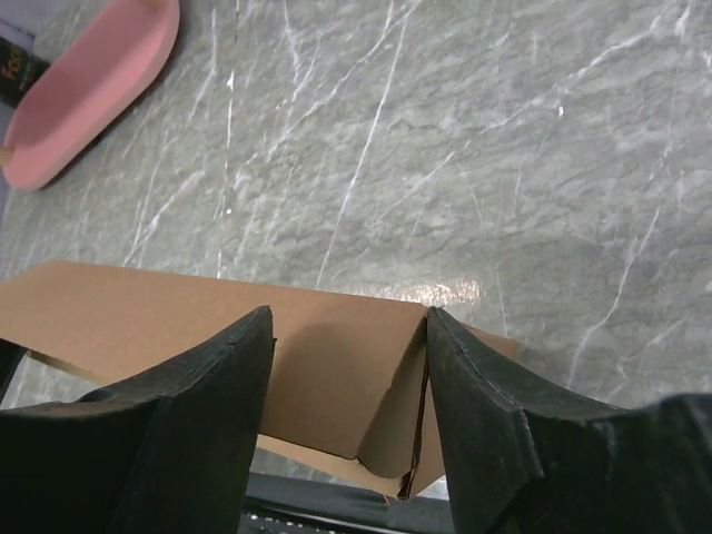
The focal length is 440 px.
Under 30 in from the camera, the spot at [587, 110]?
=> Yes
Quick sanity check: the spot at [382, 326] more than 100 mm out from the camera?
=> Yes
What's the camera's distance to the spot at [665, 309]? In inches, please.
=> 10.7 in
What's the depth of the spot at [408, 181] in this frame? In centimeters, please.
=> 37.3 cm
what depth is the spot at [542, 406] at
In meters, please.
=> 0.069 m
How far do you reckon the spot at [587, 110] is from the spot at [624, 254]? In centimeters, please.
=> 10.9 cm
